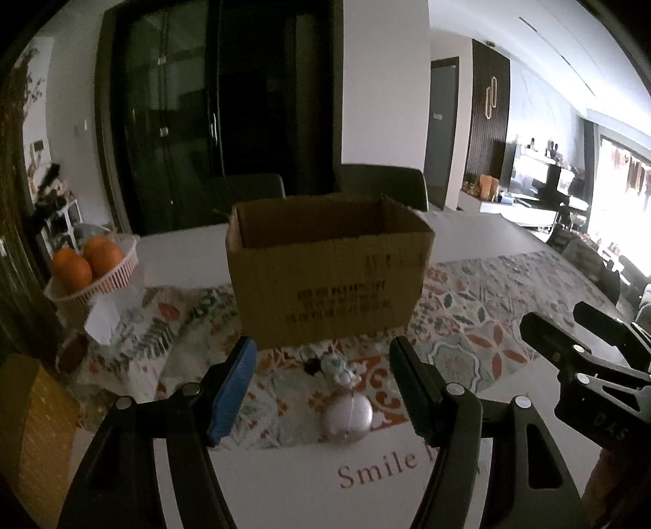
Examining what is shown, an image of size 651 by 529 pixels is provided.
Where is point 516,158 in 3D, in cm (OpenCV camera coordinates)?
(249.6, -152.9, 222.6)

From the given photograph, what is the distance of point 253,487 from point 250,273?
0.708 ft

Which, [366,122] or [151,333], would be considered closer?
[151,333]

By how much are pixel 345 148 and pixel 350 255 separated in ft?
4.357

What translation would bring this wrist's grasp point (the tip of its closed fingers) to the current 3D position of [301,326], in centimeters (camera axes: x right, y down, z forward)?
(-2.6, 2.6, 16.8)

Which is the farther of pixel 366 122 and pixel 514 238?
pixel 366 122

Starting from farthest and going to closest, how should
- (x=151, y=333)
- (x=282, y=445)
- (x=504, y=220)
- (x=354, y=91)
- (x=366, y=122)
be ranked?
(x=366, y=122), (x=354, y=91), (x=504, y=220), (x=151, y=333), (x=282, y=445)

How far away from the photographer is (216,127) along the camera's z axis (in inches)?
47.39

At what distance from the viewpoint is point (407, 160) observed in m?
1.466

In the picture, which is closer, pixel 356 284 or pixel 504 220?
pixel 356 284

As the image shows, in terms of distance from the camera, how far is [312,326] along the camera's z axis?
303mm

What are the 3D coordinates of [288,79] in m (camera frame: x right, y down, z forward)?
(-0.210, -1.212, 1.181)

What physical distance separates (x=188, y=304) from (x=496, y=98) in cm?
326.7

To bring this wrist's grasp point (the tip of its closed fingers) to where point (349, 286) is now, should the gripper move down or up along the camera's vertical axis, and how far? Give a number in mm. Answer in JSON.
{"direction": "up", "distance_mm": 24}

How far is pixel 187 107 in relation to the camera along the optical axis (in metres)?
1.085

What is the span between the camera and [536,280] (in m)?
0.447

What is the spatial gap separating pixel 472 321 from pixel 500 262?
0.271m

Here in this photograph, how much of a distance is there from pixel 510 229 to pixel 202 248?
966 mm

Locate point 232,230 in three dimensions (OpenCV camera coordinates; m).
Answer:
(-0.102, -0.052, 0.267)

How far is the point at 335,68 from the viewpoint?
3.423 ft

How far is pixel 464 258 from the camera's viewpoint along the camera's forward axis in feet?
1.693

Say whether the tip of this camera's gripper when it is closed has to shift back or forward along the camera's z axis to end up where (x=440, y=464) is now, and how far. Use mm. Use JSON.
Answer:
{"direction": "back", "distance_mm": 86}

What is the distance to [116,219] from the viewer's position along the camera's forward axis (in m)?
1.238

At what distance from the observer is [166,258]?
0.506m

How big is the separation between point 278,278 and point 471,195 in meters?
2.790

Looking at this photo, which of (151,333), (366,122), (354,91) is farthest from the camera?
(366,122)

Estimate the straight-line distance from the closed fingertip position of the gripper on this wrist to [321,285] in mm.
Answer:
138
